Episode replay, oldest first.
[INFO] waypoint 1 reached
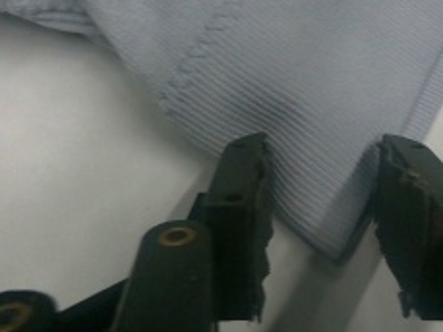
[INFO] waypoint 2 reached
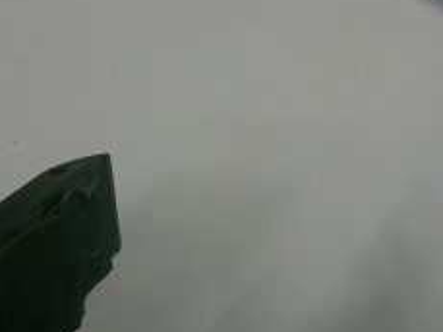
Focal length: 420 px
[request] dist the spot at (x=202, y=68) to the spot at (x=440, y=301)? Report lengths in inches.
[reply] 5.7
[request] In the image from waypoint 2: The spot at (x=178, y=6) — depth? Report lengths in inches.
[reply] 9.2
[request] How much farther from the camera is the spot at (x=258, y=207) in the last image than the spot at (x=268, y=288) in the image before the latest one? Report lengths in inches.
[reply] 2.1
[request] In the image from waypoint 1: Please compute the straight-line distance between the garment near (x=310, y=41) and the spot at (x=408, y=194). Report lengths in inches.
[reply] 2.0
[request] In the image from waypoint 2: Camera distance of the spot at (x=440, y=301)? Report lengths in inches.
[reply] 5.4
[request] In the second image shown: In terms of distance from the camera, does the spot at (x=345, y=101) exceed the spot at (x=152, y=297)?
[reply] Yes
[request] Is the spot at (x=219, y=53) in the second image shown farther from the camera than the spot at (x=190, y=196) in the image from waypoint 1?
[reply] Yes
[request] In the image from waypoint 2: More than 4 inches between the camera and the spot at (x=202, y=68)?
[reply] Yes
